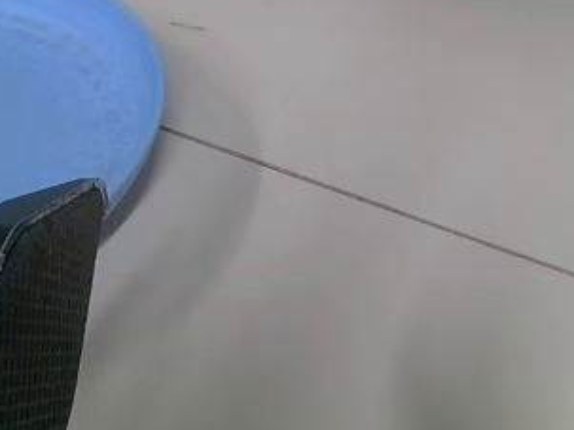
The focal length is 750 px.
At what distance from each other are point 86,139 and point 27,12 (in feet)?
0.254

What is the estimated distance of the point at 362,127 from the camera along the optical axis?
10.93 inches

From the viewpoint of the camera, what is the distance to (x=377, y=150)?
0.268m

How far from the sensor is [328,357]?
198 millimetres

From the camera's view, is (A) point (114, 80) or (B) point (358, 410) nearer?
(B) point (358, 410)

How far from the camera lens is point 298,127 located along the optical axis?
27.2cm

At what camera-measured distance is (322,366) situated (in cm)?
19.5

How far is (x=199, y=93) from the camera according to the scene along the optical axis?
0.924 feet

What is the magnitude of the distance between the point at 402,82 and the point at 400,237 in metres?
0.096

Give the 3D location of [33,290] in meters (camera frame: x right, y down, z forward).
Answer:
(-0.026, 0.008, 0.076)

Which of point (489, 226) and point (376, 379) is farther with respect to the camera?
point (489, 226)

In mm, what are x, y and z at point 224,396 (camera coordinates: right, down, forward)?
(-15, 44, 184)

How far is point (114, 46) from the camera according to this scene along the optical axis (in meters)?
0.266

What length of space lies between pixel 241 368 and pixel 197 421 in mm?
19

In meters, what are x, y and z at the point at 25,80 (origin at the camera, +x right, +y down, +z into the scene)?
(-0.094, -0.049, 0.264)

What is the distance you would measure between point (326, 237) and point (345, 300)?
0.082ft

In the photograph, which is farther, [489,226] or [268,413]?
[489,226]

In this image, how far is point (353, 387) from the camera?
192 mm

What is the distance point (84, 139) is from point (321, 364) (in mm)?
107

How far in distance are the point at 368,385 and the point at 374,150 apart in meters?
0.100

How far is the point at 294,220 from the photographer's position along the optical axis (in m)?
0.235
